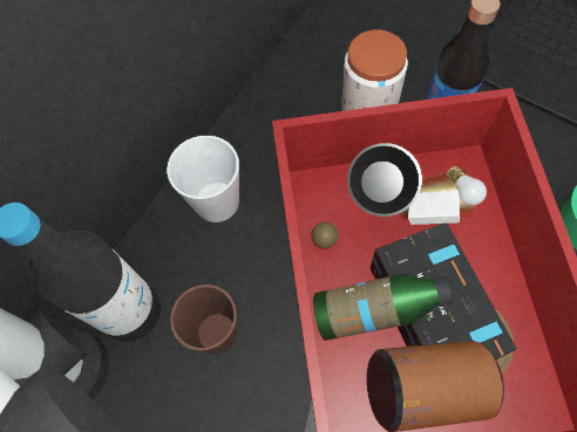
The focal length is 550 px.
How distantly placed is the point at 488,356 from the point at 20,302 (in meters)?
0.533

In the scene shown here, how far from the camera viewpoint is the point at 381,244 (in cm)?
71.8

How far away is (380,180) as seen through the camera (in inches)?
27.02

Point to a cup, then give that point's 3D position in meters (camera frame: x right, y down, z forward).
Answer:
[384, 179], at (0.121, -0.046, 0.686)

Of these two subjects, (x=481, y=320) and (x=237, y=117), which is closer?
(x=481, y=320)

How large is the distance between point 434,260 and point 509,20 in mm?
459

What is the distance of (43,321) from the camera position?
0.565m

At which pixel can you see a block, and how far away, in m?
[435,207], 0.635 m

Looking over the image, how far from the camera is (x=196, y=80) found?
757mm

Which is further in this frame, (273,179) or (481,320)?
(273,179)

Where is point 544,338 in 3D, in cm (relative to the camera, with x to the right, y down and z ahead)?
(31.0, 14.8, 66.0)

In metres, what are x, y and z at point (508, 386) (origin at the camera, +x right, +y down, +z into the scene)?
(0.257, 0.200, 0.641)

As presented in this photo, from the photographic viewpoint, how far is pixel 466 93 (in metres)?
0.681

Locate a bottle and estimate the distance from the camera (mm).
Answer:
(466, 52), 630 mm

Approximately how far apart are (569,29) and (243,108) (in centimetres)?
51.9

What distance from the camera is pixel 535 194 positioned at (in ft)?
2.055

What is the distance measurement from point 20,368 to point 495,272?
55.2 cm

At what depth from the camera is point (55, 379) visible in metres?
0.313

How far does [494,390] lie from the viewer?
0.502 metres
